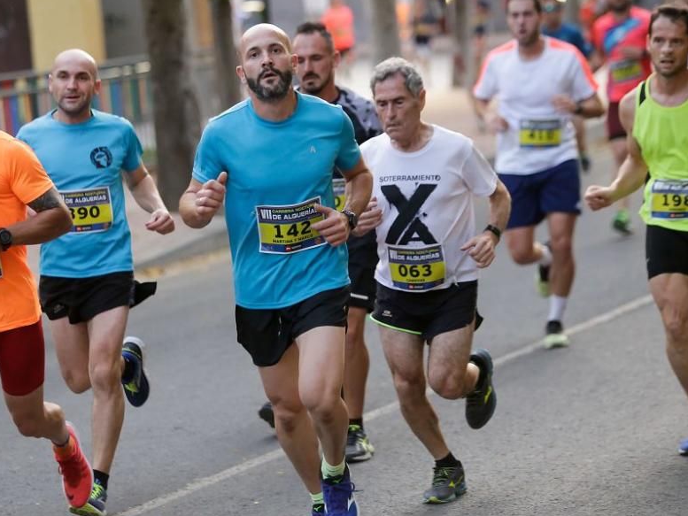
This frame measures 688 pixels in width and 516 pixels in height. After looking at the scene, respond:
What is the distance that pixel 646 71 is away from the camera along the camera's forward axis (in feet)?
45.5

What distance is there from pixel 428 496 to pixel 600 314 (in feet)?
14.1

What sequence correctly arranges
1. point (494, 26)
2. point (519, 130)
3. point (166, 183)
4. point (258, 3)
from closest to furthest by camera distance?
point (519, 130) < point (166, 183) < point (258, 3) < point (494, 26)

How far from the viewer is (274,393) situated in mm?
5976

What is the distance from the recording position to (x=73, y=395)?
30.0ft

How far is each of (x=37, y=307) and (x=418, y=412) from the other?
169 centimetres

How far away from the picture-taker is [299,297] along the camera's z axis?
5.90 m

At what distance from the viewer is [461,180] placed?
6.65 m

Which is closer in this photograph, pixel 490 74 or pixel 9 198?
pixel 9 198

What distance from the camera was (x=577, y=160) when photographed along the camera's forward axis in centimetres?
1025

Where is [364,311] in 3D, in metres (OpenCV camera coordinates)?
(0.10, 0.26, 7.53)

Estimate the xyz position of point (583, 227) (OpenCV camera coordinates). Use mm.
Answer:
(2305, -291, 14624)

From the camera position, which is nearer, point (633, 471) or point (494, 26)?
point (633, 471)

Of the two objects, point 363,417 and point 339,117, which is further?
point 363,417

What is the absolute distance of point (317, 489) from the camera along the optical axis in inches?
241

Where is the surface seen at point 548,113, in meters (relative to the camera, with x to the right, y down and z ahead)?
(1.37, -0.96, 10.12)

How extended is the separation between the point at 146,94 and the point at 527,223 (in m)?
10.5

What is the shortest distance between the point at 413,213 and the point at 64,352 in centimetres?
182

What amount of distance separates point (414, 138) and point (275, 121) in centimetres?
95

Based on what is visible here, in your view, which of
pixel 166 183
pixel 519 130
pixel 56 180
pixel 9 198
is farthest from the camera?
pixel 166 183

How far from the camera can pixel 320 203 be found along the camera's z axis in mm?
5932

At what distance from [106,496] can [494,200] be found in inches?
85.9

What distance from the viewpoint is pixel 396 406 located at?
332 inches
